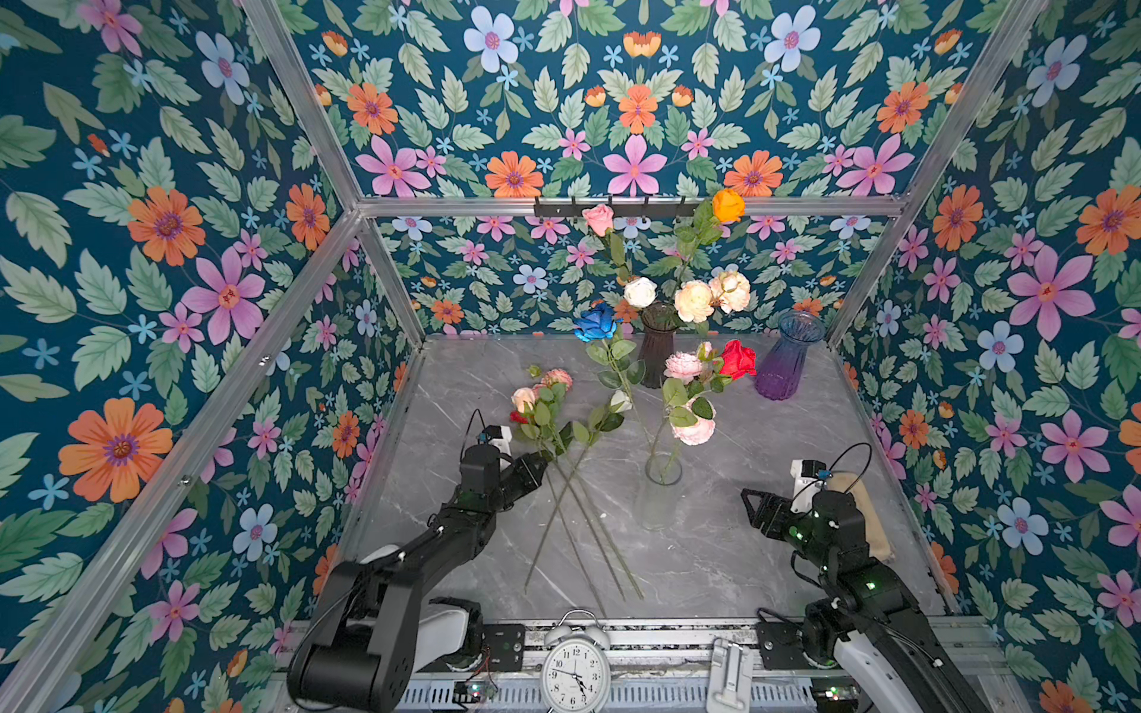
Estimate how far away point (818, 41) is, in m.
0.728
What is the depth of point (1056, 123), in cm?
65.4
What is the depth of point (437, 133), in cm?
83.6
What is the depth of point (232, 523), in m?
0.669
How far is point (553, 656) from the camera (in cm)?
70.1
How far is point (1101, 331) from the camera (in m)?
0.593
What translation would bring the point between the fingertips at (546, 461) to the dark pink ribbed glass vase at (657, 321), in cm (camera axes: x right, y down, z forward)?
23.3, -29.3, 3.4
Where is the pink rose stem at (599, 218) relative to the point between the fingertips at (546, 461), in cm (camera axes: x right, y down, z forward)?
11.0, -48.2, -5.1
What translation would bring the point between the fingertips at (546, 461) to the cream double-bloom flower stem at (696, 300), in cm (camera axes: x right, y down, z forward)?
28.3, -31.0, -12.0
